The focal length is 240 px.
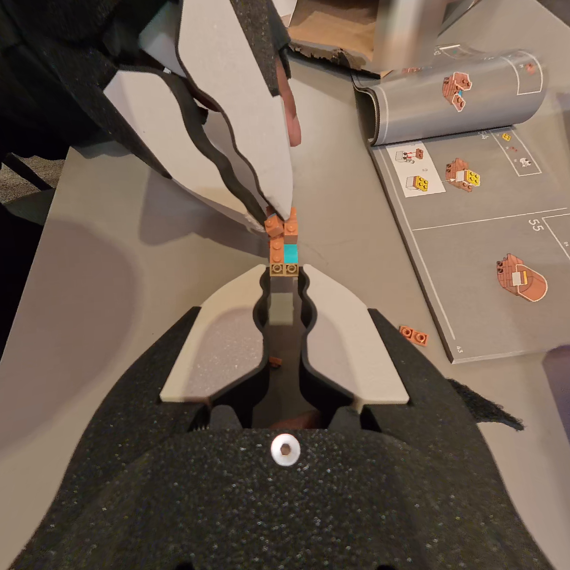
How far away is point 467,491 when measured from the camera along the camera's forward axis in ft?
0.156

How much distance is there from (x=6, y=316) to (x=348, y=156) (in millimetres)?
307

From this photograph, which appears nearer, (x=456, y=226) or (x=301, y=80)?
(x=456, y=226)

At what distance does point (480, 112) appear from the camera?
19.0 cm

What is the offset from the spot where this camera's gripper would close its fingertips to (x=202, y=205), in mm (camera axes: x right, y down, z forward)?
(-72, -60, 65)

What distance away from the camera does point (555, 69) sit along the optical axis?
243 millimetres

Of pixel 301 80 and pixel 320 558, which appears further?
pixel 301 80

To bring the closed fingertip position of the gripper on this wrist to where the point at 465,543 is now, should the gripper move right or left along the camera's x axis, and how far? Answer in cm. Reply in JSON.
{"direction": "right", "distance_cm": 3.0}

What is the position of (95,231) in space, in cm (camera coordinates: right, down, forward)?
(-16.4, -4.6, 20.6)

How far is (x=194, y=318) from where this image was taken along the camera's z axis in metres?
0.088

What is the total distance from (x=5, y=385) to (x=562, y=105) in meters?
0.505

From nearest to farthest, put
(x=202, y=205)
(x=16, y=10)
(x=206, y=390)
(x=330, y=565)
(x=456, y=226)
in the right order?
(x=330, y=565) < (x=206, y=390) < (x=16, y=10) < (x=456, y=226) < (x=202, y=205)

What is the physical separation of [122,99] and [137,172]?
148 mm

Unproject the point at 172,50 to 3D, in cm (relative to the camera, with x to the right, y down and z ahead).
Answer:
(-5.0, -10.5, 10.6)

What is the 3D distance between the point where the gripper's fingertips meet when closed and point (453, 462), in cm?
11.0

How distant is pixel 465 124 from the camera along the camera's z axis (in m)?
0.197

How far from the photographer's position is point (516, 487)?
0.121m

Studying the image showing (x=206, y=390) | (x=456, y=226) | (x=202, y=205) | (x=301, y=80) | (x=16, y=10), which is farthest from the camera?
(x=301, y=80)

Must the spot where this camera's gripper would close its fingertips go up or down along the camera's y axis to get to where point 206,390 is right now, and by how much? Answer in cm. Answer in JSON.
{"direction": "down", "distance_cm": 3.8}

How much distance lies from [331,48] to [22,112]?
0.955 feet

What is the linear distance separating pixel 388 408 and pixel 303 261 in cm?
13.0

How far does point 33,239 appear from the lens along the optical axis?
0.223 metres

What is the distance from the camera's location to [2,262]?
0.622 feet

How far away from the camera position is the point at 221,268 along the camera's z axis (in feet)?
0.601

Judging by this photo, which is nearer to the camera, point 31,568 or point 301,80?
point 31,568

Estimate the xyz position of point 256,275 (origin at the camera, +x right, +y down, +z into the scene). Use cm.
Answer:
(-1.4, -0.5, 11.4)

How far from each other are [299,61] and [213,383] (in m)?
0.367
